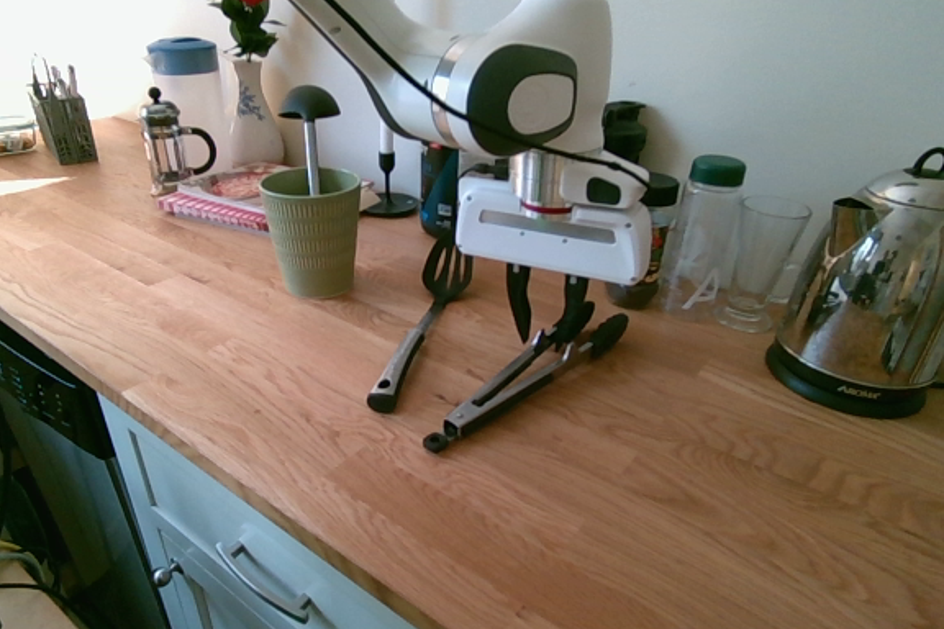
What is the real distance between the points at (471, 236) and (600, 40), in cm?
22.4
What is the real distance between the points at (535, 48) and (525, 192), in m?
0.14
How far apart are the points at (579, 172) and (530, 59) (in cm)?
12.1
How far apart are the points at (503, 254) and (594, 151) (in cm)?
14.0
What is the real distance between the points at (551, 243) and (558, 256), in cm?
1.5
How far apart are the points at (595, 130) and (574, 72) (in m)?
0.07
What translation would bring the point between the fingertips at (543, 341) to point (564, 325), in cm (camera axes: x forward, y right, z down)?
-3.6, 1.6, -1.7
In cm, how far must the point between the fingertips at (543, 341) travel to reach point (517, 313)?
4.4
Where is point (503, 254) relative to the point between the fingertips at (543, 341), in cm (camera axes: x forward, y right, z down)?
-4.2, -4.9, -9.0
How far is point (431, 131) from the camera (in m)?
0.56
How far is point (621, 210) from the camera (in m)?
0.58
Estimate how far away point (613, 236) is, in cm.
60.6
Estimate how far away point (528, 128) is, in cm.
51.4
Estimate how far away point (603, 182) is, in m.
0.57
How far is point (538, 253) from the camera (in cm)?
65.2
